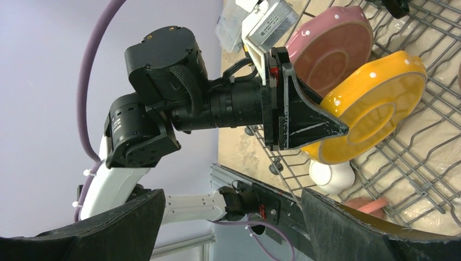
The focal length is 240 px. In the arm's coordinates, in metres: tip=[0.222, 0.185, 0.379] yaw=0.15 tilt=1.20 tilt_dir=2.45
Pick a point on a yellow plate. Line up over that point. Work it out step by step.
Yellow plate: pixel (377, 96)
Going straight down, the gripper lands at: (449, 162)
Gap right in the image ≈ -0.020 m
Gap up in the image ≈ 0.084 m
Image right, in the arm's axes = (cos(yaw), sin(yaw)) = (cos(0.15), sin(0.15)) = (0.989, 0.149)
Image up, in the arm's axes = (-sin(yaw), cos(yaw)) = (-0.149, 0.989)
Move = gap right × image right + gap up × image up = -0.020 × (0.989, 0.149) + 0.084 × (-0.149, 0.989) = (-0.032, 0.080) m
New position = tip + move = (0.222, 0.185) + (-0.032, 0.080) = (0.190, 0.265) m
Distance to move = √((-0.032)² + 0.080²) = 0.086 m
Lined up before moving (within 0.02 m)? 0.086 ≥ 0.02, so no
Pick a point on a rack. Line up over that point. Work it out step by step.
Rack: pixel (415, 160)
Going straight down, the gripper lands at: (449, 162)
Gap right in the image ≈ -0.041 m
Gap up in the image ≈ 0.000 m
Image right, in the arm's axes = (cos(yaw), sin(yaw)) = (cos(0.15), sin(0.15)) = (0.989, 0.149)
Image up, in the arm's axes = (-sin(yaw), cos(yaw)) = (-0.149, 0.989)
Move = gap right × image right + gap up × image up = -0.041 × (0.989, 0.149) + 0.000 × (-0.149, 0.989) = (-0.041, -0.006) m
New position = tip + move = (0.222, 0.185) + (-0.041, -0.006) = (0.181, 0.179) m
Distance to move = √((-0.041)² + (-0.006)²) = 0.041 m
Lined up before moving (within 0.02 m)? 0.041 ≥ 0.02, so no
